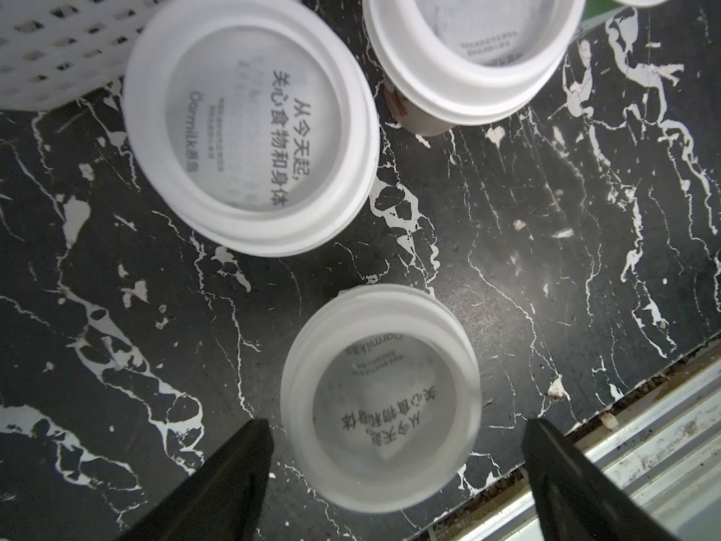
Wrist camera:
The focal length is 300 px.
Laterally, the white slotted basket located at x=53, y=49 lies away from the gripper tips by 120 mm left.
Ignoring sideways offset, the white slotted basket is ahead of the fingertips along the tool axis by 62 mm.
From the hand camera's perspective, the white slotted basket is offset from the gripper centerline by 103 mm up.
